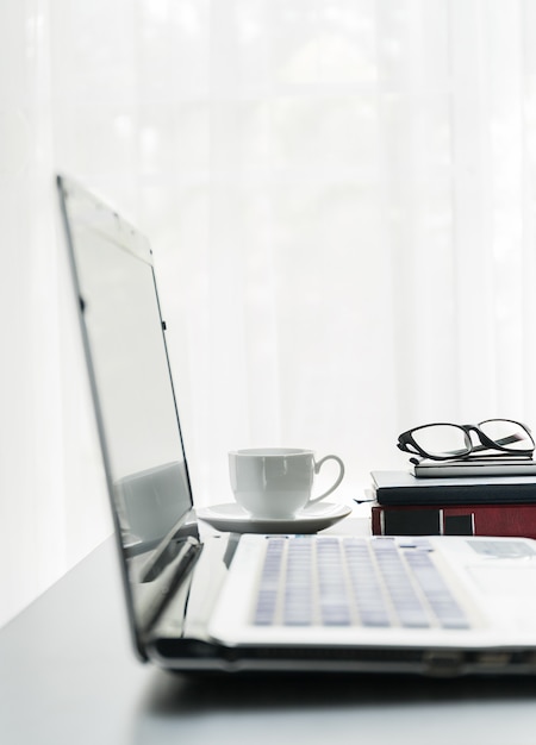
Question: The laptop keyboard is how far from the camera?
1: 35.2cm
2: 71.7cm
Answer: 2

